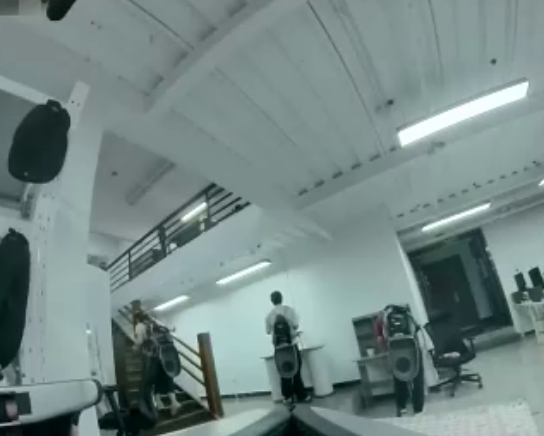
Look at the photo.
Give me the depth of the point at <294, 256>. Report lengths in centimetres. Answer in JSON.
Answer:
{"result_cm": 418}
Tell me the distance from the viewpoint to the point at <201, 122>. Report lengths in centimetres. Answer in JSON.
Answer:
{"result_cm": 217}
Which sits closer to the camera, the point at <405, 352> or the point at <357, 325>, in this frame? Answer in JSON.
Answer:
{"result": "point at <405, 352>"}
